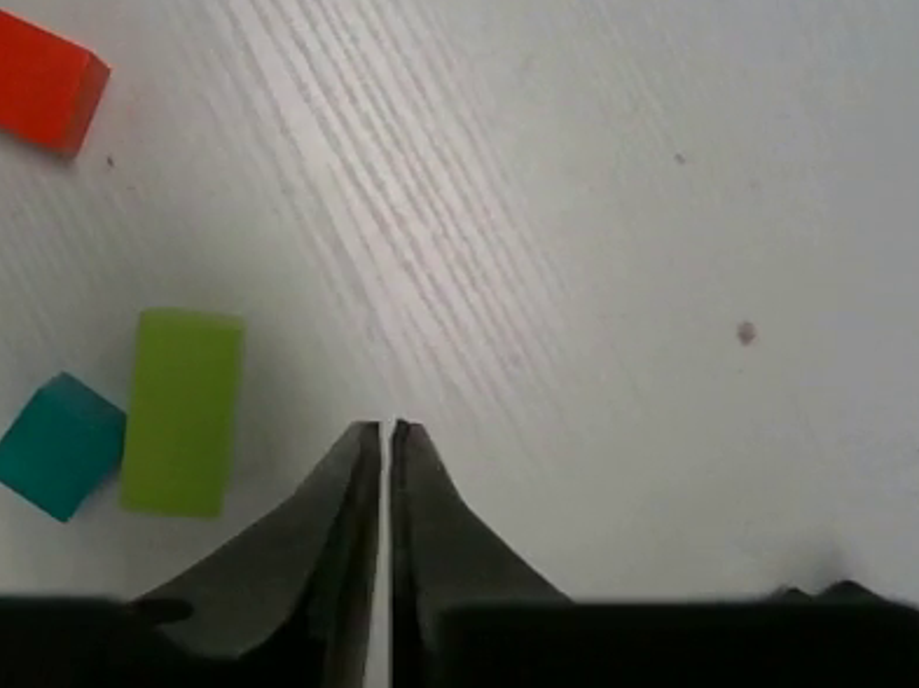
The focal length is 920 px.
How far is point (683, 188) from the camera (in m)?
0.263
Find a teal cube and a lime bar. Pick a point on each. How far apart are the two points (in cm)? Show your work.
Teal cube: at (54, 443), depth ≈ 22.4 cm
Lime bar: at (185, 413), depth ≈ 22.7 cm
Difference across the image ≈ 3.2 cm
Depth difference = 22.7 - 22.4 = 0.3 cm
Distance = √(difference across the image² + depth difference²) = √(3.2² + 0.3²) = 3.2 cm
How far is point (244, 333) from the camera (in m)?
0.243
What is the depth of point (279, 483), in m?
0.258
